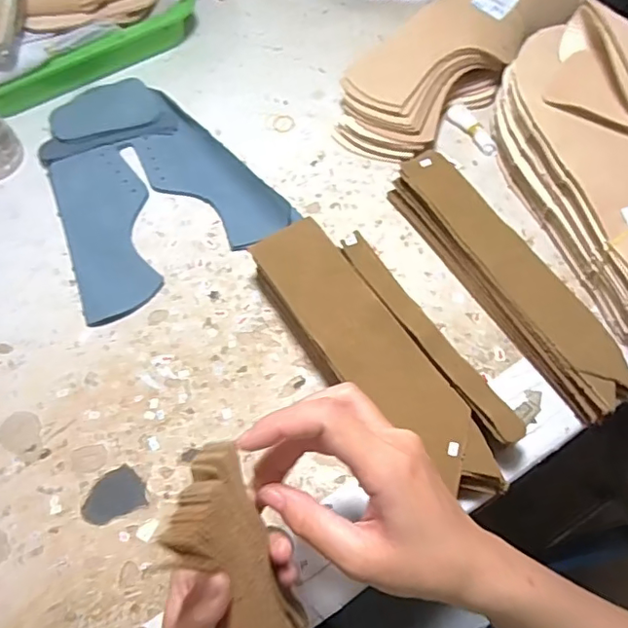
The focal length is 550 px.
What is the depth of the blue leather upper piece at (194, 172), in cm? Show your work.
Opposite edges: (83, 317), (289, 203)
Real size: about 21.0 cm
Apparent size = sqrt((289 - 83)^2 + (317 - 203)^2) = 235 px
Depth = focal length * real size / apparent size = 550 * 21.0 / 235 = 49.1 cm
